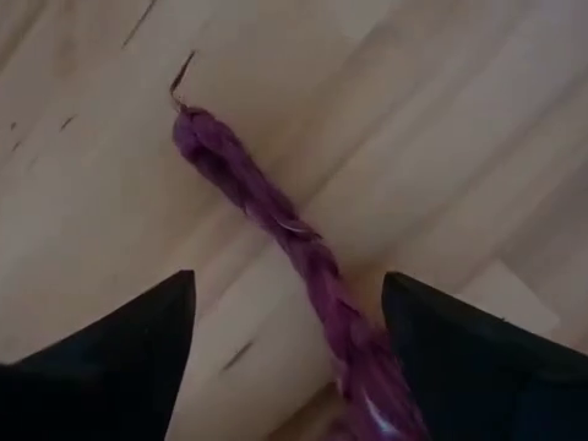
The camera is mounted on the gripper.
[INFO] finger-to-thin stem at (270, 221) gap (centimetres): 4
